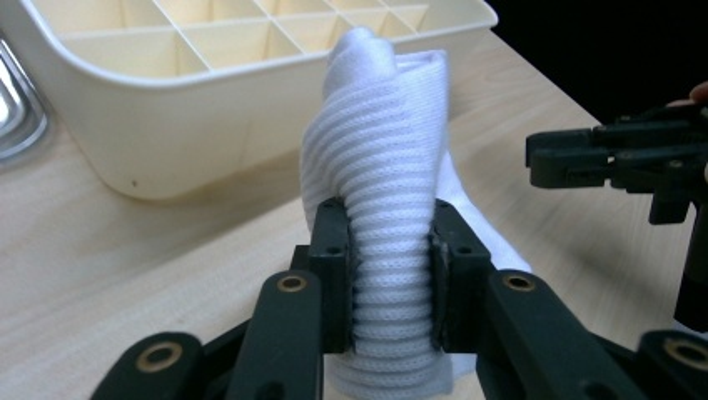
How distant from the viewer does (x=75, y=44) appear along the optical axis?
151 millimetres

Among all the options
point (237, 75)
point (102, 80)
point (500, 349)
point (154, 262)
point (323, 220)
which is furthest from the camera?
point (154, 262)

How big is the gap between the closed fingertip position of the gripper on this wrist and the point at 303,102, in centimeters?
9.0

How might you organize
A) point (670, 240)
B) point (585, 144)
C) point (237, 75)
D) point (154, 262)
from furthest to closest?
point (670, 240) → point (585, 144) → point (154, 262) → point (237, 75)

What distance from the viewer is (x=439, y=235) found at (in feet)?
0.264

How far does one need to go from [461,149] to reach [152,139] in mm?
232

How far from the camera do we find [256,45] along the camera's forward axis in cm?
21.5

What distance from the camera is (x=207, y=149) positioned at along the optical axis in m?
0.156

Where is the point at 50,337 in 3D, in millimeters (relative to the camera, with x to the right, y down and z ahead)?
(-107, 49, 127)

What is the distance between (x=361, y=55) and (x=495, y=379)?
0.073m

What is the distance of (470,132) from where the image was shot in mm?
317

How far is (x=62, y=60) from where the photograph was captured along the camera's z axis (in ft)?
0.347

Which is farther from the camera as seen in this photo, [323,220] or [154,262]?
[154,262]

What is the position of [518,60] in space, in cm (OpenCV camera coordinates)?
(21.2, -18.1, 46.6)

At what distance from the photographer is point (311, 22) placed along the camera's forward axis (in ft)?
0.763

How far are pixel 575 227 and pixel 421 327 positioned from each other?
0.886 feet

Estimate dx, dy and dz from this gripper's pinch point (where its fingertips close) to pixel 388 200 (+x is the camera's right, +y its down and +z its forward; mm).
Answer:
(-2, -7, -29)

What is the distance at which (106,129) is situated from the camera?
0.125 meters

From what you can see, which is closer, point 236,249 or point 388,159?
point 388,159

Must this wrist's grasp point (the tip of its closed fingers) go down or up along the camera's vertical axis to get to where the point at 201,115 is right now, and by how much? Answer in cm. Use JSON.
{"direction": "up", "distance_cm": 3.9}

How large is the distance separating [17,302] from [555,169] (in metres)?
0.262

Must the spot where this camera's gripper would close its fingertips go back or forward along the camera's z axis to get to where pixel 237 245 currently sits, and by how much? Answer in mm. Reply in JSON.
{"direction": "forward", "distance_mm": 60}

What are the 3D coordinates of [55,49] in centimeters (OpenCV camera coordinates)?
(-8.8, -4.4, 10.6)

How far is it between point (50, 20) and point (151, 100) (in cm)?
13.8

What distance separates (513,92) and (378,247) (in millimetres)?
383

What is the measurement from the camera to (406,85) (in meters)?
0.083

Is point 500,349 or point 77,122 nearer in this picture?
point 500,349
